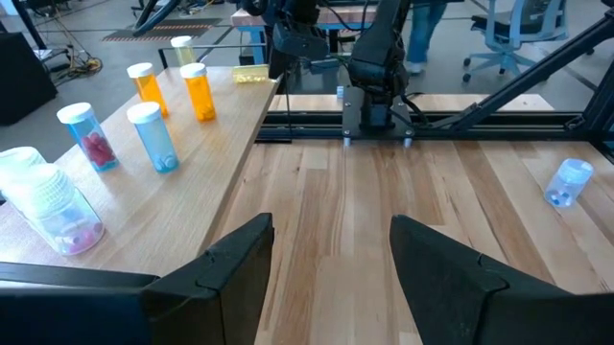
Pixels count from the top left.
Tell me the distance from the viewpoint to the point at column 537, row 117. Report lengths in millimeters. 558
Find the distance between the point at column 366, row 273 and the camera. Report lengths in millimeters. 361
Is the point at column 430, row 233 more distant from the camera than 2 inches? yes
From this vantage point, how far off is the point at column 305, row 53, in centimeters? 39.0
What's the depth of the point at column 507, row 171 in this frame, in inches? 19.1
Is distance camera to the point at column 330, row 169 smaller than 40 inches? yes
